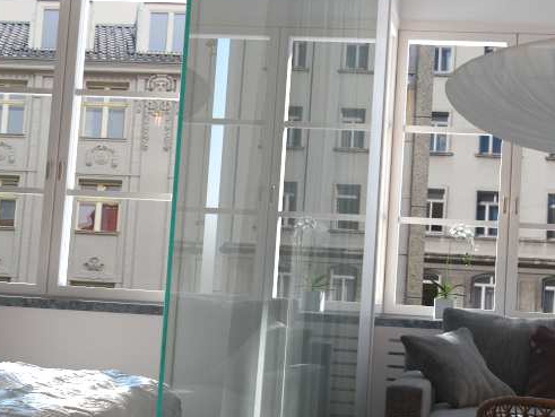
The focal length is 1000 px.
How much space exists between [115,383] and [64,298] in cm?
148

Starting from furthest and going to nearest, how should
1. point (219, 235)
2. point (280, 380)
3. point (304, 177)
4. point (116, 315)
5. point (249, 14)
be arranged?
point (116, 315) → point (304, 177) → point (280, 380) → point (249, 14) → point (219, 235)

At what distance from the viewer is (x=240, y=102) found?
2.40m

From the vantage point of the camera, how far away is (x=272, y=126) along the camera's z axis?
108 inches

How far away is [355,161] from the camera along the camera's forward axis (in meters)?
4.34

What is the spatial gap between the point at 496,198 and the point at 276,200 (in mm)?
59989

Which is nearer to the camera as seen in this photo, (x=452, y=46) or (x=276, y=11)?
(x=276, y=11)

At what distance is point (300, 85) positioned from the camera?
3.09 meters

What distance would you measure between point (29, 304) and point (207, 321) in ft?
10.0

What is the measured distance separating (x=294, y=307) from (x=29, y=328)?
231cm

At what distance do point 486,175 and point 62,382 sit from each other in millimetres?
59861

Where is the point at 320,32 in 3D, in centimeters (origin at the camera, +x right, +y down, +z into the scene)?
(15, -59, 338)

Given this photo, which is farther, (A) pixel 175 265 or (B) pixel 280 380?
(B) pixel 280 380

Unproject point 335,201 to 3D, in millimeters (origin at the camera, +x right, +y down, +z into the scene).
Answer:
(223, -26, 3850)

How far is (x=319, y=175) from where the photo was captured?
3485 millimetres

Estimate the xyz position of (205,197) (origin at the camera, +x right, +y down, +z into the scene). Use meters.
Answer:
(-0.15, -0.02, 2.15)

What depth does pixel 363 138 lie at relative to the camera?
4.56 metres

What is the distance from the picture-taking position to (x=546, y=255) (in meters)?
59.2

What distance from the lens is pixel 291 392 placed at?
3167mm

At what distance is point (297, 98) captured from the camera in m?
3.06

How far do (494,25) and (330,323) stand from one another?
2560 millimetres

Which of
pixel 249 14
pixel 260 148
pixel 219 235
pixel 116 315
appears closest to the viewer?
pixel 219 235

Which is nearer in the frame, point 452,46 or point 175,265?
point 175,265
